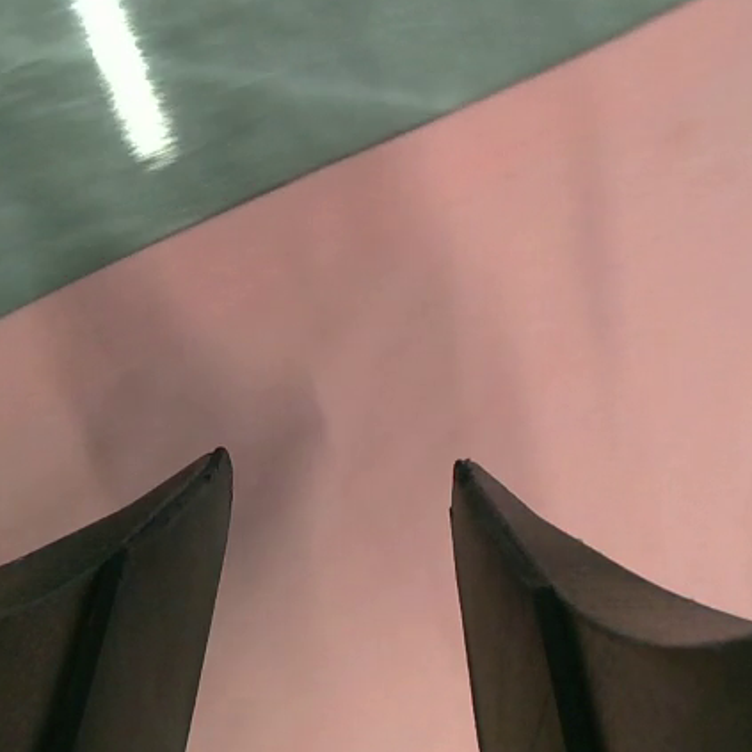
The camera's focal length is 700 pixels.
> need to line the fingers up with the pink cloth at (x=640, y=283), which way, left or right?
right
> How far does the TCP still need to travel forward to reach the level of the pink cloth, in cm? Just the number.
11.2
